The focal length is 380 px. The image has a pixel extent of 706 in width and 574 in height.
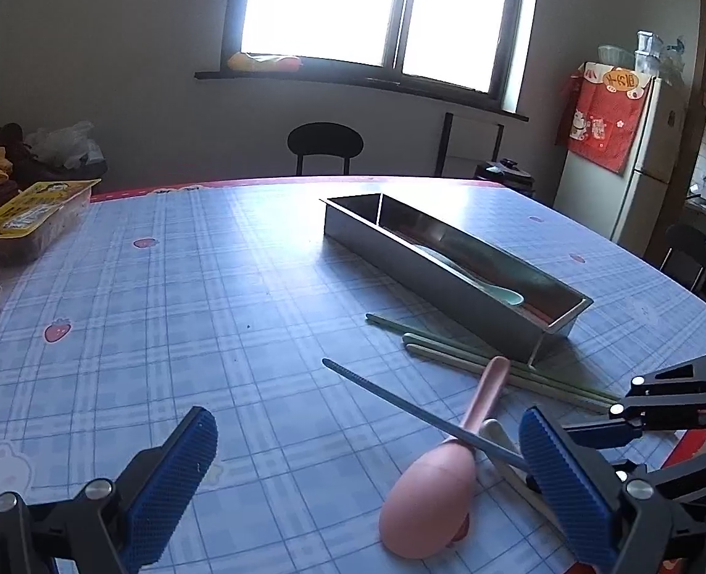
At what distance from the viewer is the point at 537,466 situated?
0.297ft

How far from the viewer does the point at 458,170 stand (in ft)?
5.56

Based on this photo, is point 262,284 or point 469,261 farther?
point 469,261

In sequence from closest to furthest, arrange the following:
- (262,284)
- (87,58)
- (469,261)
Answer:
(262,284), (469,261), (87,58)

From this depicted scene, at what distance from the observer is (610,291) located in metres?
0.41

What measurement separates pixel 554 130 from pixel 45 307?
229.4cm

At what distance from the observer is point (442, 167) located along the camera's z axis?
1.64m

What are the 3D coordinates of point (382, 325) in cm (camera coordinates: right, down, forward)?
(2.3, 2.9, 28.8)

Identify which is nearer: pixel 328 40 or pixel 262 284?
pixel 262 284

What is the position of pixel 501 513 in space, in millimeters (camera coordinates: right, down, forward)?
(73, 113, 155)

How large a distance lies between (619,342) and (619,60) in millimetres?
1959

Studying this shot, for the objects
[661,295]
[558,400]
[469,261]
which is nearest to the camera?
[558,400]

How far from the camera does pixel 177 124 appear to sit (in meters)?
1.08

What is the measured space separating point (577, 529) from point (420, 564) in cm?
9.7

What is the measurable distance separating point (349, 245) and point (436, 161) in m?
1.38

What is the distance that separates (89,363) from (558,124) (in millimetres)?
2311

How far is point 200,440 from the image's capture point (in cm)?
9.6

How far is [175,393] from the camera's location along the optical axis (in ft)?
0.66

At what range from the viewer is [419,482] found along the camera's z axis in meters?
0.15

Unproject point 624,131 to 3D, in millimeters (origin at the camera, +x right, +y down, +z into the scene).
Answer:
(1325, -790, 1410)

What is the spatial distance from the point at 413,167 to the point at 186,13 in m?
1.11

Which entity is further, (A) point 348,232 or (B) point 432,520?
(A) point 348,232

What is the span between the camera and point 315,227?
447 millimetres
